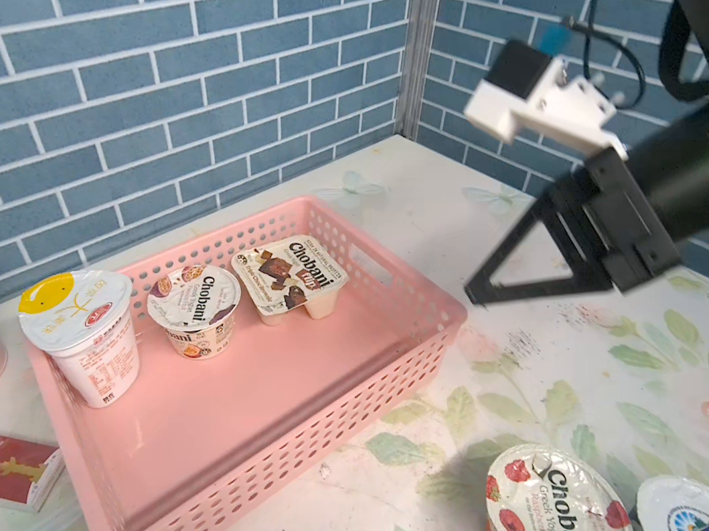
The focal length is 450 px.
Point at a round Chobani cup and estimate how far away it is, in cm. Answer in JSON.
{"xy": [547, 493], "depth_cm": 32.8}
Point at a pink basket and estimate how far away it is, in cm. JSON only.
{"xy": [217, 427], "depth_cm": 41.7}
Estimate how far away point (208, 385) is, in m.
0.45
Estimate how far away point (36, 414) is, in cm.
43.3
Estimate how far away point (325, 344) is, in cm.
48.5
